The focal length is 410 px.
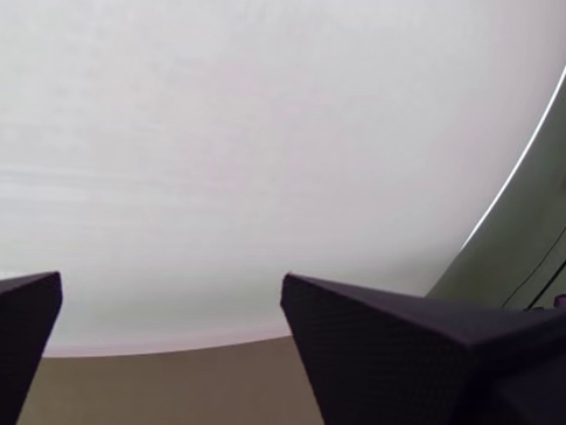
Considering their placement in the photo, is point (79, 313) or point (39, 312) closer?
point (39, 312)

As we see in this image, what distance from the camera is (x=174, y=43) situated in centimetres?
32.3

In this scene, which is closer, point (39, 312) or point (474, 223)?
point (39, 312)

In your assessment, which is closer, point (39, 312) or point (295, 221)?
point (39, 312)

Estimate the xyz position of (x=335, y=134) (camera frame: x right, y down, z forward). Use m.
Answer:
(0.069, -0.097, 0.510)

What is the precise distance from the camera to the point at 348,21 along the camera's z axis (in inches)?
16.00

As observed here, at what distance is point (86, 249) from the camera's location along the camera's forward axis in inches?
16.40

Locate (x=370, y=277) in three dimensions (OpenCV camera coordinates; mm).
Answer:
(195, 140, 863)

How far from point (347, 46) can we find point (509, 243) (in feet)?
4.948

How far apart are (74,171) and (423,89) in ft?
1.574

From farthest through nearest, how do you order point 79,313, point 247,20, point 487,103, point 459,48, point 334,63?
point 487,103 > point 459,48 > point 79,313 > point 334,63 > point 247,20

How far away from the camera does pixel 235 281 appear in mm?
604

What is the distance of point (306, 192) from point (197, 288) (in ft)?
0.676

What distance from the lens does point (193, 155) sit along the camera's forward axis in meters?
0.414

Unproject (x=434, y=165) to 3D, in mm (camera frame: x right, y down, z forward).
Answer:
(286, -80, 710)

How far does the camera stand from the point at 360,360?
0.078 meters

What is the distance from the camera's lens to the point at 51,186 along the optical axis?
13.57 inches

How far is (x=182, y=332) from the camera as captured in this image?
2.008ft

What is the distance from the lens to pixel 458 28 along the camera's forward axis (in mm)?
514

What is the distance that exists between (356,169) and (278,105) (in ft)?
0.643

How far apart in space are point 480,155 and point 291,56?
0.599 meters

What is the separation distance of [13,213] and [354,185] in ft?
1.509

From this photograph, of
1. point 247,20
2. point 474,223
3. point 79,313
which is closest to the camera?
point 247,20
